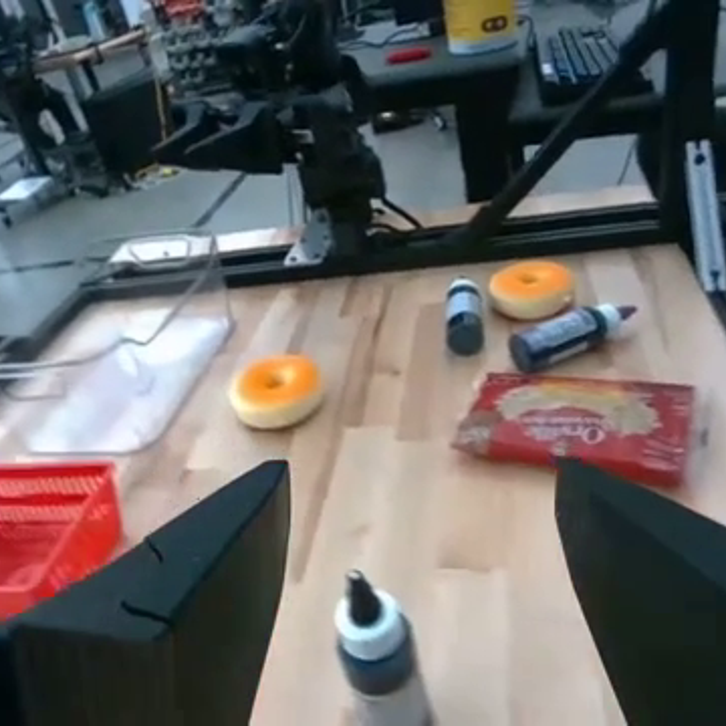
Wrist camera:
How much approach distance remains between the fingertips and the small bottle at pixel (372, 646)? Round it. Around 12 centimetres to go.
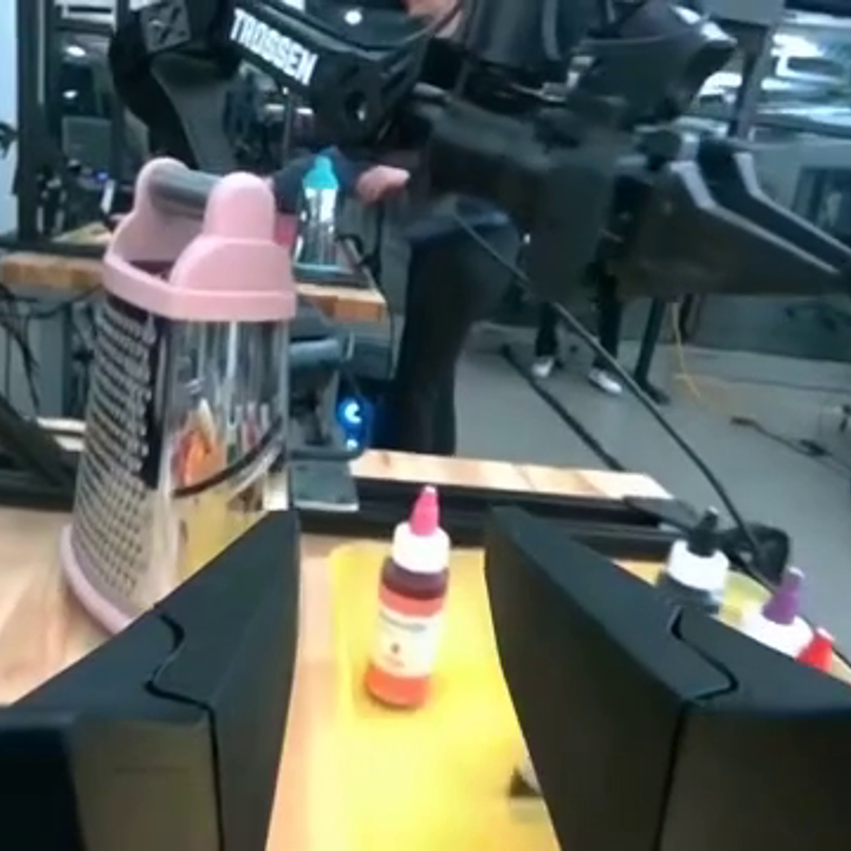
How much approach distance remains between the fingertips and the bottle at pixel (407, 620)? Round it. Around 23 centimetres to go.
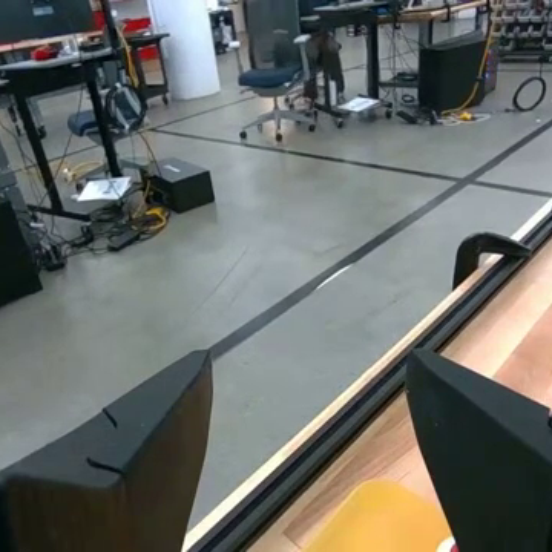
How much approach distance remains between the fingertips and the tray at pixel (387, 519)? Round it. Around 12 centimetres to go.
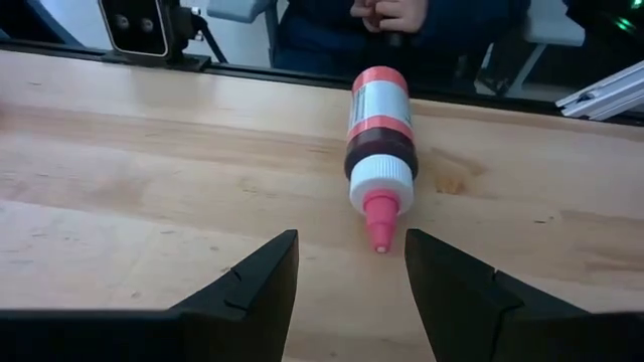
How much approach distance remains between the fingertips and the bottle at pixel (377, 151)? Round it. Around 4 centimetres to go.
